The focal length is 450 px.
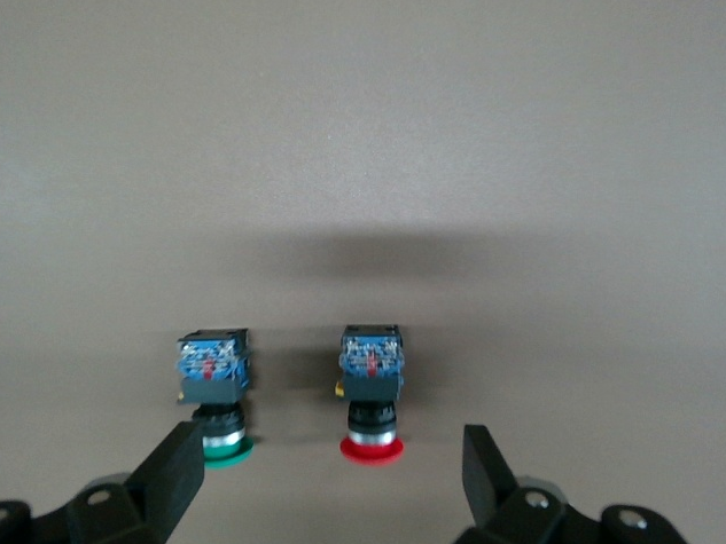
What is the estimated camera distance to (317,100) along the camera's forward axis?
25.9 cm

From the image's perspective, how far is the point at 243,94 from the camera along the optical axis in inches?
10.26

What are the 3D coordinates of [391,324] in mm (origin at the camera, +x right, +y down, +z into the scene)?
(18, 33, 275)

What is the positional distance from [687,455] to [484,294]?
6.59 inches

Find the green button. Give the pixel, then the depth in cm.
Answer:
[216,394], 25.7 cm

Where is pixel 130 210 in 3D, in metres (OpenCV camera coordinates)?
(-0.144, -0.038, 0.274)

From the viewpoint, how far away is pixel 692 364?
10.58 inches

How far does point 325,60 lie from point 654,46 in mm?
185

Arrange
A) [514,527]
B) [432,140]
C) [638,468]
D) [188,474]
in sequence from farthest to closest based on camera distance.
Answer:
[638,468], [432,140], [188,474], [514,527]

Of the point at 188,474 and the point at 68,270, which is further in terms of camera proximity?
the point at 68,270

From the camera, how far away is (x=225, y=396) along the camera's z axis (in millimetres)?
257

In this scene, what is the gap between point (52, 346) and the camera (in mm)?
289

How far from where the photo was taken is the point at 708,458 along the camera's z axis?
27.6 centimetres

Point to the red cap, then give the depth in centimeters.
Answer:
[373, 448], 26.1 centimeters

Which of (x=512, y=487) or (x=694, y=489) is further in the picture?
(x=694, y=489)

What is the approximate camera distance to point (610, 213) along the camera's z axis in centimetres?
25.9

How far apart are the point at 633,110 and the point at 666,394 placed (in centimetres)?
17.4

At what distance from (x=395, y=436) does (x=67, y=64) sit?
296mm

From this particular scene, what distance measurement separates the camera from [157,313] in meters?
0.28
